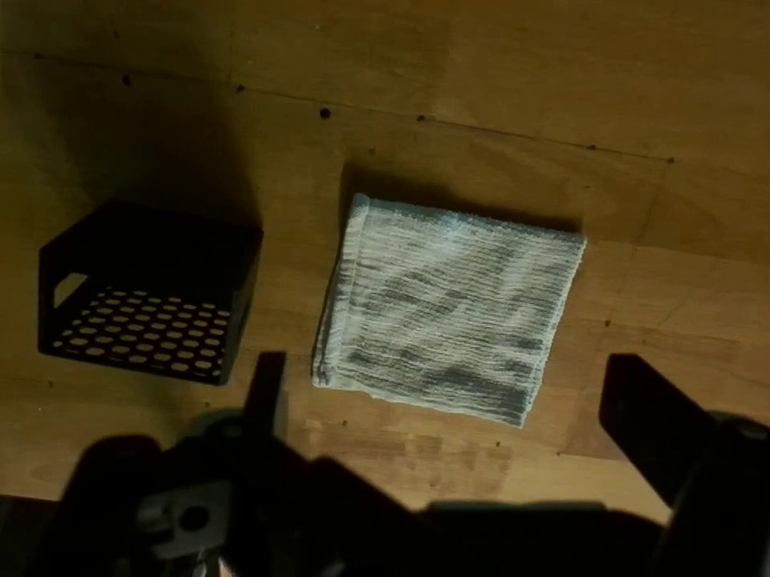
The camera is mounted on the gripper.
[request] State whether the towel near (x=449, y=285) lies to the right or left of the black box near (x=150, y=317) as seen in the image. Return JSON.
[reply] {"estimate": "right"}
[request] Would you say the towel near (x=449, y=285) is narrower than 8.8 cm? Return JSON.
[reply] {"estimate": false}
